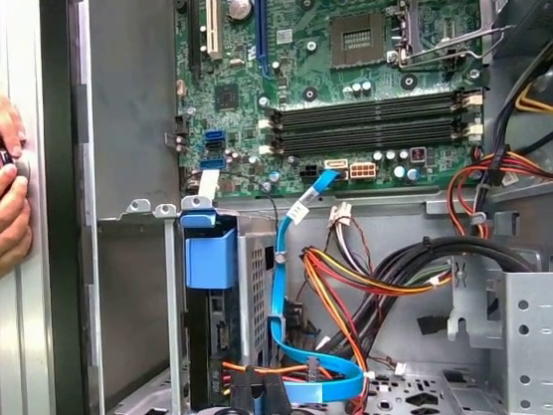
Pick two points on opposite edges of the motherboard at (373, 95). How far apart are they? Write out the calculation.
Real span ≈ 24.1 cm
Edges: (177, 95), (482, 95)
Span in pixels = 482 - 177 = 305 px
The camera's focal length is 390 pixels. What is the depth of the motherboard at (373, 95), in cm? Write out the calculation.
Distance from the camera = focal length × real span / span in pixels = 390 × 24.1 / 305 = 30.8 cm
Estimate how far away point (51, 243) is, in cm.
21.2
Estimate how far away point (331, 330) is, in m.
0.336
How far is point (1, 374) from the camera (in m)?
0.454
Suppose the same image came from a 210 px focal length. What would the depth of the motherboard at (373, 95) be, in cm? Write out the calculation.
Distance from the camera = focal length × real span / span in pixels = 210 × 24.1 / 305 = 16.6 cm
